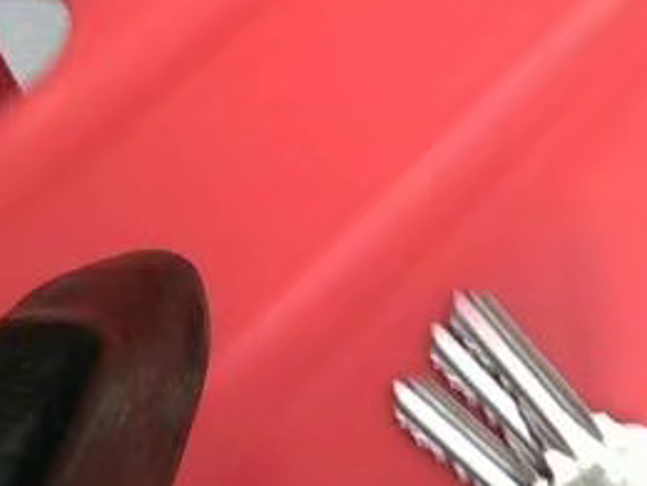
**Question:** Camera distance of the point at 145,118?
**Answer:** approximately 133 mm

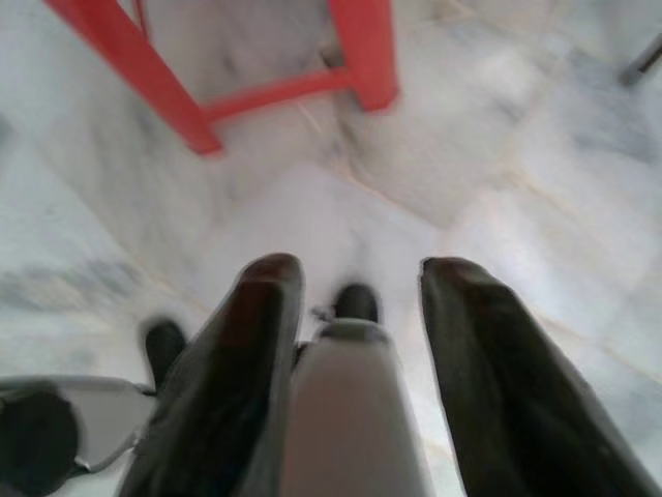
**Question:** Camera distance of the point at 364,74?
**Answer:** approximately 502 mm

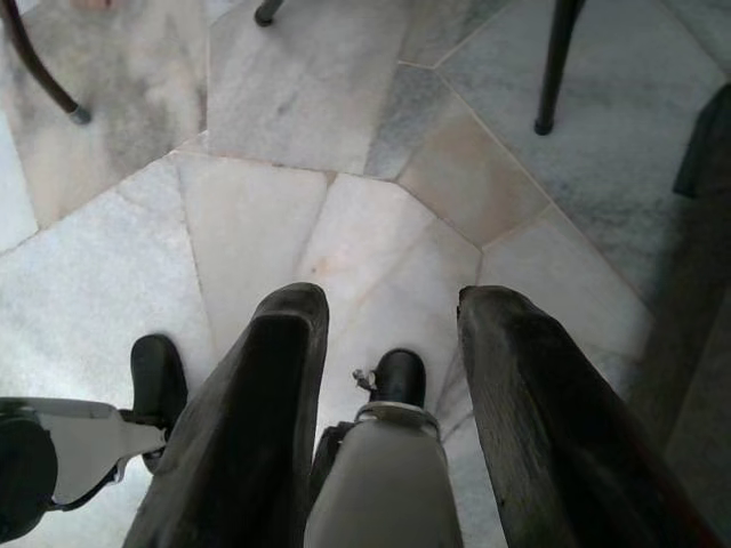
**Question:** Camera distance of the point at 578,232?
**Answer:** approximately 623 mm

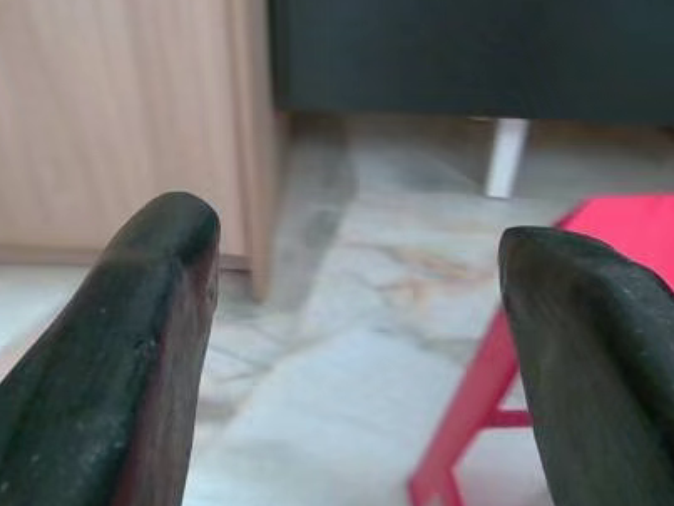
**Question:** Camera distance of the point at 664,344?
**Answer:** approximately 69 mm

